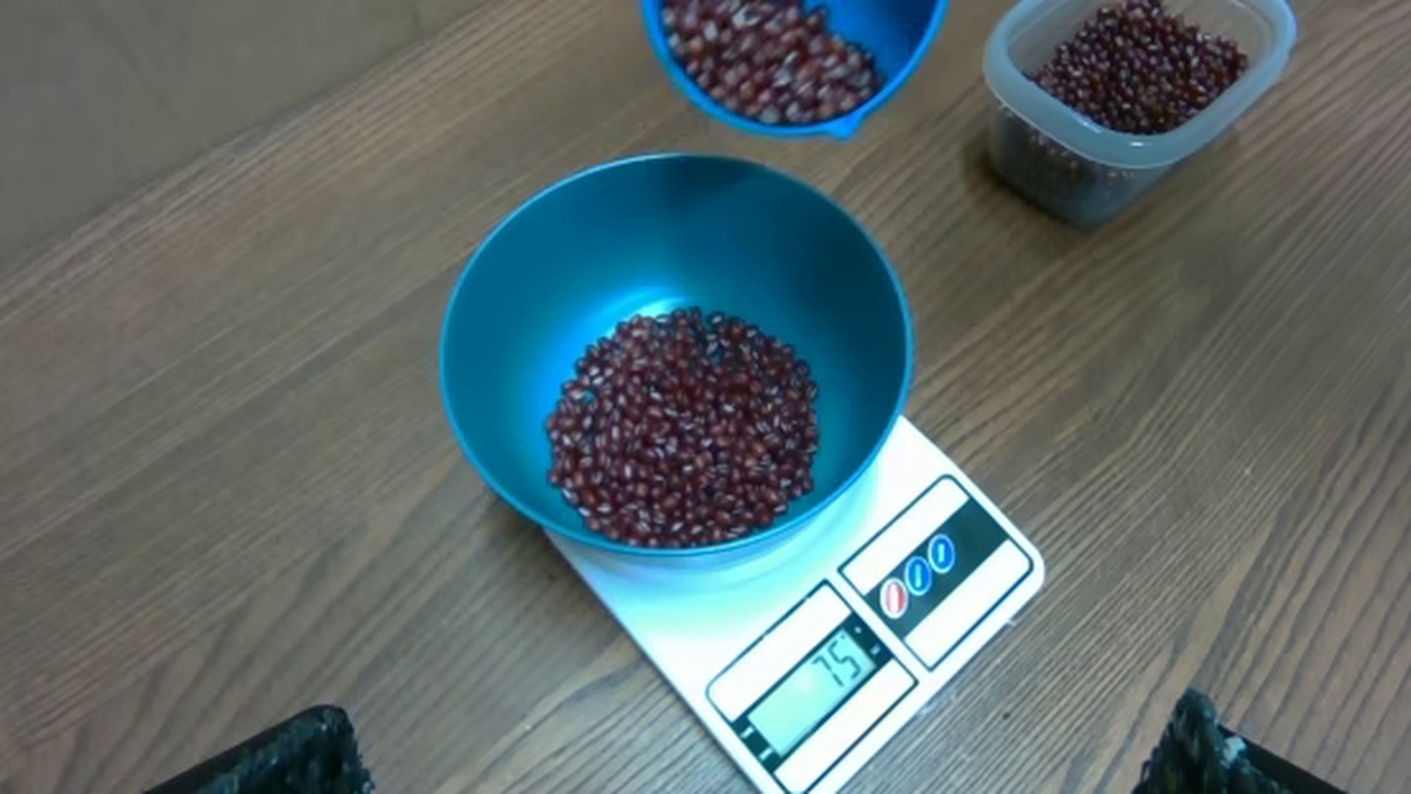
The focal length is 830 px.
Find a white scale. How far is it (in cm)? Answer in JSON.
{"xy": [807, 629], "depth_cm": 33.3}
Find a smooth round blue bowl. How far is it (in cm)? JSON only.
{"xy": [672, 231], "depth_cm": 35.7}
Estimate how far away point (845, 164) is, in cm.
46.9
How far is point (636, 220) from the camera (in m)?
0.350
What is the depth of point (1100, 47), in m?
0.460
